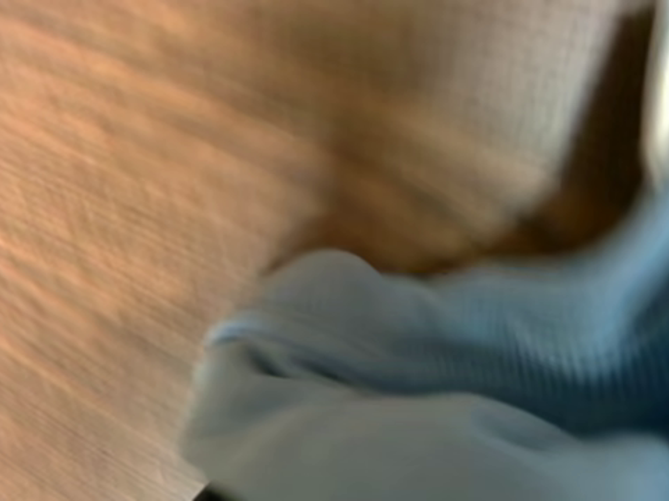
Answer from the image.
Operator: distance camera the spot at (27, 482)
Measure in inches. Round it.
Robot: 5 inches
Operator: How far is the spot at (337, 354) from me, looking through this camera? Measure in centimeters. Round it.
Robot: 10 centimeters
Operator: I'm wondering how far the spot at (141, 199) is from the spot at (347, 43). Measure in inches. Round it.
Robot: 2 inches
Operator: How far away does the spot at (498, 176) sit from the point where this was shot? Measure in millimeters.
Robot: 86 millimeters
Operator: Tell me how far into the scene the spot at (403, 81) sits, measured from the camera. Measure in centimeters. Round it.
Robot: 9 centimeters
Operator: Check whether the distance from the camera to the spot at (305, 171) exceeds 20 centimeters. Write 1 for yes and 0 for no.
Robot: 0
